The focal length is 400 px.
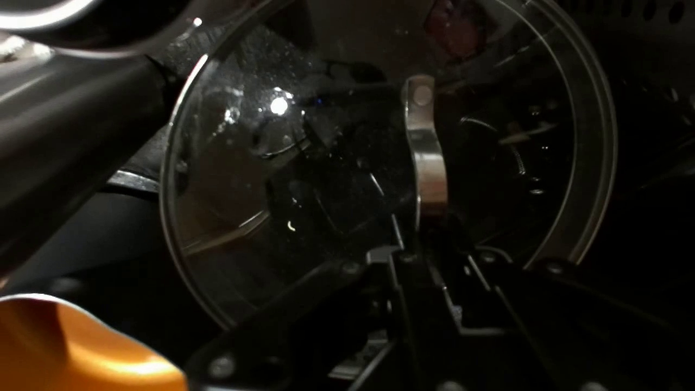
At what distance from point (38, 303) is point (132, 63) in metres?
0.249

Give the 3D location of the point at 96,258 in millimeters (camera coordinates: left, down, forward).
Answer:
(193, 47, 303)

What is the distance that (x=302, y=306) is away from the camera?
10.3cm

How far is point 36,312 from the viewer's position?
0.361 m

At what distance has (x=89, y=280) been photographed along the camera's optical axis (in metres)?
0.226

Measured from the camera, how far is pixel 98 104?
0.219 meters

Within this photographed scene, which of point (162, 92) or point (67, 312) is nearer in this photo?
point (162, 92)

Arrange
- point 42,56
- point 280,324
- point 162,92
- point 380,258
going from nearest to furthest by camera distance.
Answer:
point 280,324, point 380,258, point 42,56, point 162,92

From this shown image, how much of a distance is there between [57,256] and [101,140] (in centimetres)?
13.1

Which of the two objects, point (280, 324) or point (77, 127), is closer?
point (280, 324)

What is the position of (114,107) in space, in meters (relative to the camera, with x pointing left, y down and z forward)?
(0.136, -0.051, 0.229)

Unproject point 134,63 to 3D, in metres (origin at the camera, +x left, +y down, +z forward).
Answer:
(0.144, -0.089, 0.267)

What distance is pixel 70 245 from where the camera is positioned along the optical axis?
30.2 centimetres

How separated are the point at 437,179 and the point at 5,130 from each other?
6.91 inches

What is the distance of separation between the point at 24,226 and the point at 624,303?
0.689 ft

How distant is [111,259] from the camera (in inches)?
12.15

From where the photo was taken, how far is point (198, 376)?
0.079 m

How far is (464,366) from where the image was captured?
0.246 ft

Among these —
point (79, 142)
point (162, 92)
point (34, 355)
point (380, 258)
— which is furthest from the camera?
point (34, 355)

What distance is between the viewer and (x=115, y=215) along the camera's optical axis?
328 mm

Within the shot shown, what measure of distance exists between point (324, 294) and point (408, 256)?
33 mm

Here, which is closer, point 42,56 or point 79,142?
point 79,142

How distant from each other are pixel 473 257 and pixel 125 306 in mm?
199
